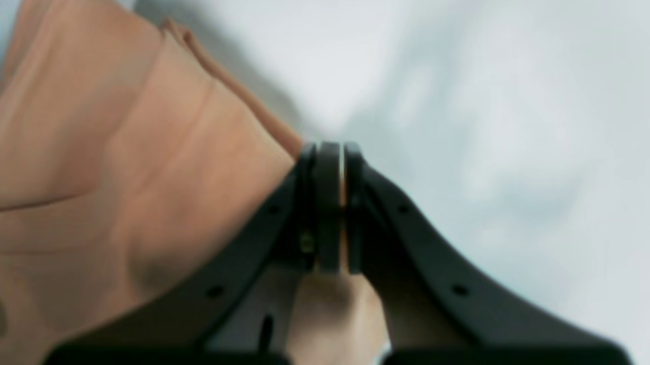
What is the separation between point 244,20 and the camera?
190 millimetres

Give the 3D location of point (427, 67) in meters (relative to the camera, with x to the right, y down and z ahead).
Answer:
(0.062, -0.070, 0.184)

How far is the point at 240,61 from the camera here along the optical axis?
18.6 cm

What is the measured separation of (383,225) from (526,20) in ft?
0.632

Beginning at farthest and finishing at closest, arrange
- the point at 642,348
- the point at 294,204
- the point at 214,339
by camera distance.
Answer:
the point at 642,348 → the point at 294,204 → the point at 214,339

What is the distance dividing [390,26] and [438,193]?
0.348 ft

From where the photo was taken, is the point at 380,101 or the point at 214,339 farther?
the point at 380,101

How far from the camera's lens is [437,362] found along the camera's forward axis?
36 millimetres

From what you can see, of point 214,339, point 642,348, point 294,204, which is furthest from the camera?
point 642,348

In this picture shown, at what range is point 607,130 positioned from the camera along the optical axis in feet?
0.580

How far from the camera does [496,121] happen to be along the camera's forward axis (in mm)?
178

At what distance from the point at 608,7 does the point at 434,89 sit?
0.432 ft

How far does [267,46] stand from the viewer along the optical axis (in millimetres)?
187

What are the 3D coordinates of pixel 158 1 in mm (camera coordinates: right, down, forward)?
(-102, -111, 192)

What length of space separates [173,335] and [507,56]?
0.217 meters

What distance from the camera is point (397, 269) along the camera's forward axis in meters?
0.074

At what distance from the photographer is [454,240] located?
169 millimetres

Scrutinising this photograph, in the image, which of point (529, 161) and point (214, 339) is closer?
point (214, 339)

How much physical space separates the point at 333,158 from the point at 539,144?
0.480ft

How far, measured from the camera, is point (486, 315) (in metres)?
0.051

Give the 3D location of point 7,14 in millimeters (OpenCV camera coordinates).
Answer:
(-200, -106, 199)

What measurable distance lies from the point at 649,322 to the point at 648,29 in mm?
181

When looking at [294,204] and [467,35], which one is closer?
[294,204]
